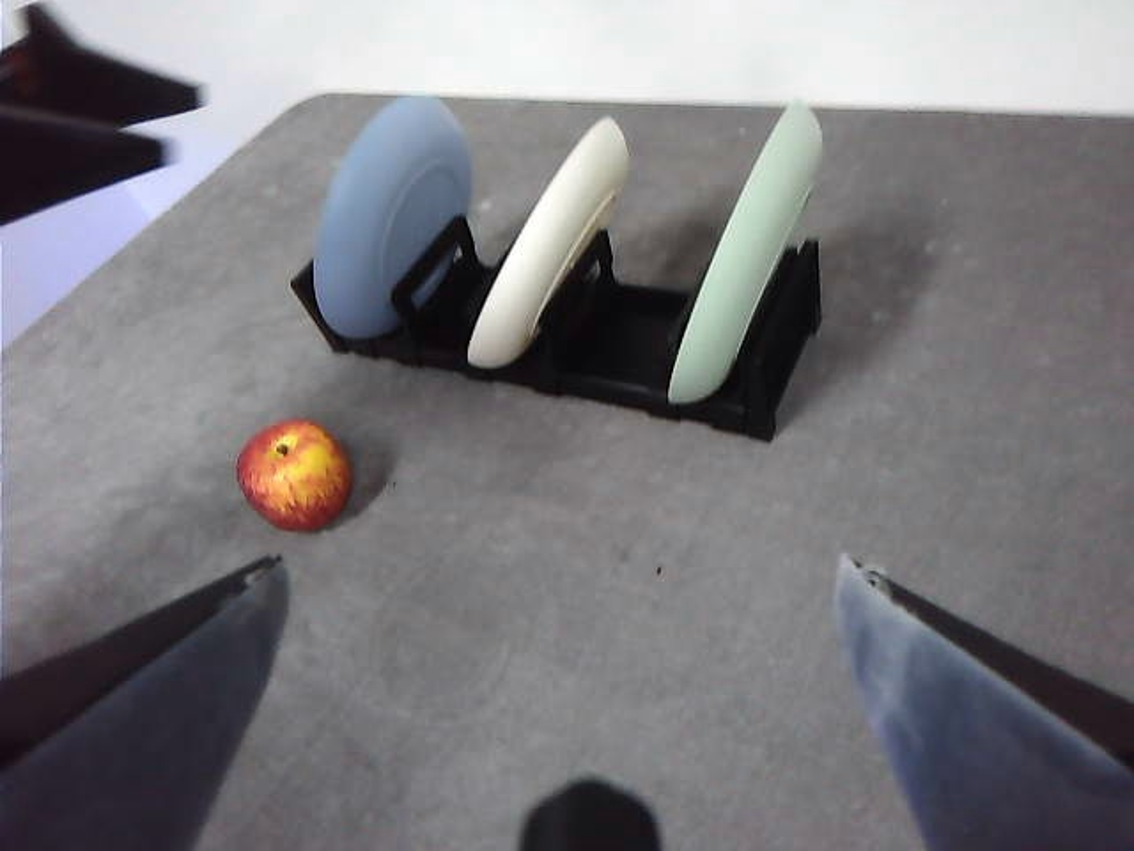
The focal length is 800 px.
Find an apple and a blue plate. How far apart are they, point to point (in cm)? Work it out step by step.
Apple: at (293, 468), depth: about 53.4 cm
Blue plate: at (403, 178), depth: about 56.0 cm
Gap across the image: about 21.3 cm
Depth gap = 56.0 - 53.4 = 2.6 cm
Total distance = sqrt(gap across the image^2 + depth gap^2) = sqrt(21.3^2 + 2.6^2) = 21.5 cm
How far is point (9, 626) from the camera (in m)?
0.586
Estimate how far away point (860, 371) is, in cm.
54.8
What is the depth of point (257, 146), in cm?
101.4
